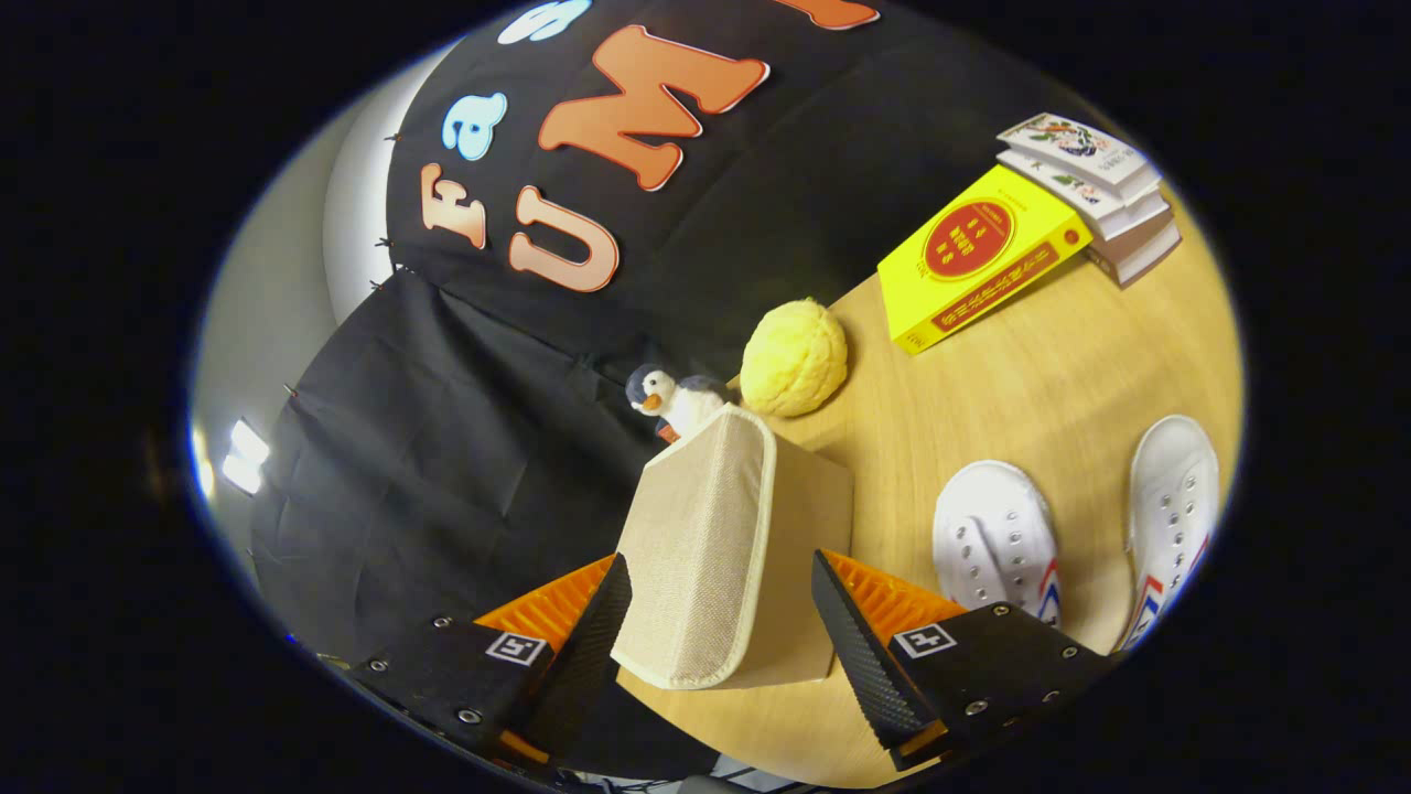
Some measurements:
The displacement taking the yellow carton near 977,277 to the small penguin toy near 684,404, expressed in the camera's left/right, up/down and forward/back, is 31.4 cm to the left, 13.3 cm down and 39.9 cm forward.
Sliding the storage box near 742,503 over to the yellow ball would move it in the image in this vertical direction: up.
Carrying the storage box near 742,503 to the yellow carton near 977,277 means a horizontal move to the right in the frame.
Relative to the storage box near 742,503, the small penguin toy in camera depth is farther.
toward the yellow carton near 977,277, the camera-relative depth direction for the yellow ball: closer
